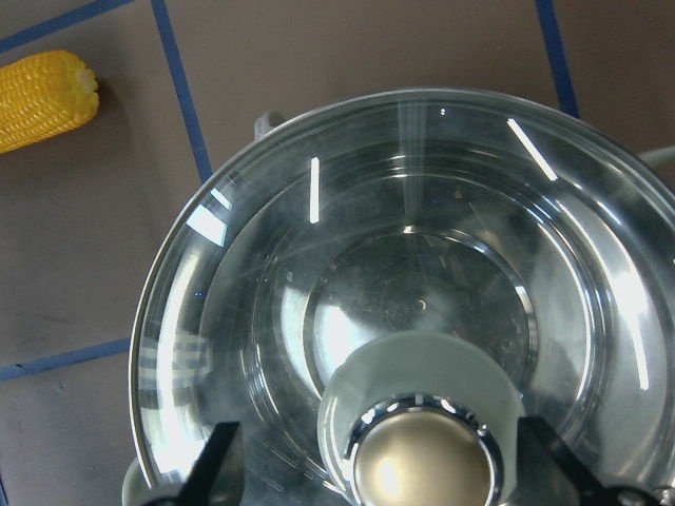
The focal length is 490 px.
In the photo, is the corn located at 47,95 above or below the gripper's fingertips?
above
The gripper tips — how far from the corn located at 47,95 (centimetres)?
29.4
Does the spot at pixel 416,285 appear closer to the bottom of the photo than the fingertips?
no
